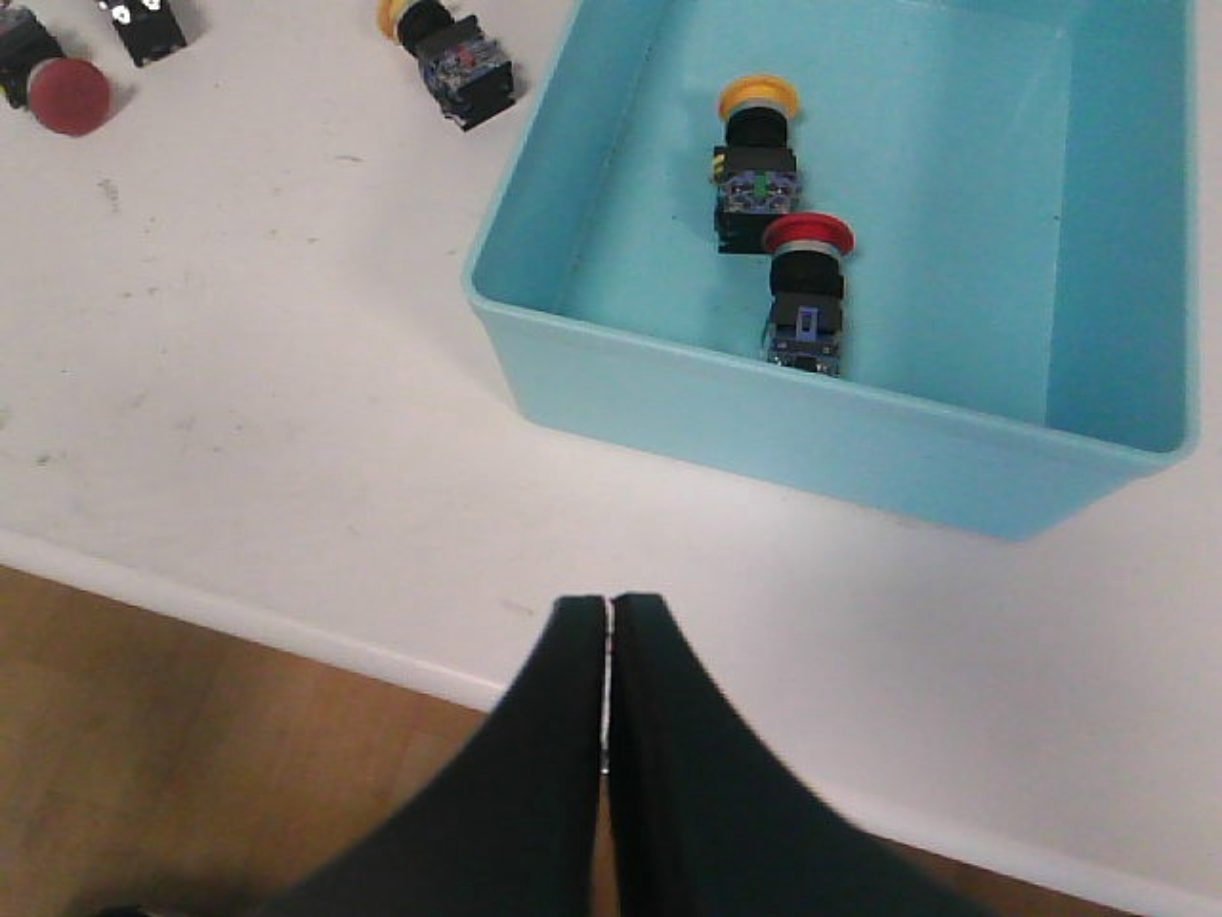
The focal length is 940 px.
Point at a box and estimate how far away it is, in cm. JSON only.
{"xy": [999, 144], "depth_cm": 46.6}
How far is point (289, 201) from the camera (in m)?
0.453
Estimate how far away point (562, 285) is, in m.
0.429
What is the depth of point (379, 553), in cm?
38.3
